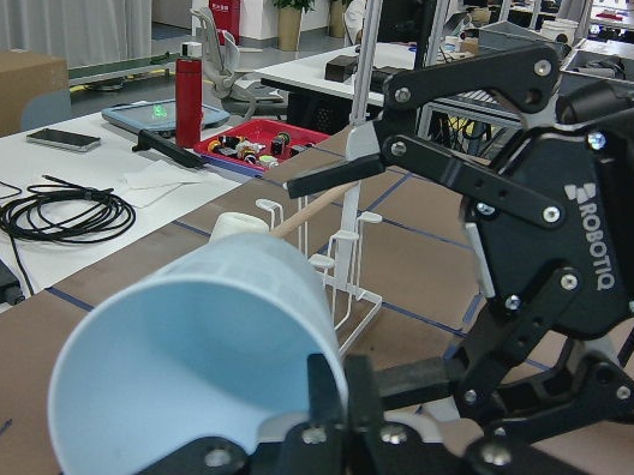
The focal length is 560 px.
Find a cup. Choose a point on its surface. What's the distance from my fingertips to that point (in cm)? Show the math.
Where the fingertips would meet: pixel (347, 388), depth ≈ 16.0 cm
Cup: pixel (233, 222), depth ≈ 59.2 cm
Forward = object depth − fingertip depth = 59.2 − 16.0 = 43.2 cm
Right of the fingertips ≈ -8.8 cm
Down from the fingertips ≈ -2.2 cm
Straight-line distance = √(forward² + right² + down²) = √(43.2² + (-8.8)² + (-2.2)²) = 44.1 cm
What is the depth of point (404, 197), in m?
1.090
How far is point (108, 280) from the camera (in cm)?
74.3
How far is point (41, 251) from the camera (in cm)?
92.5
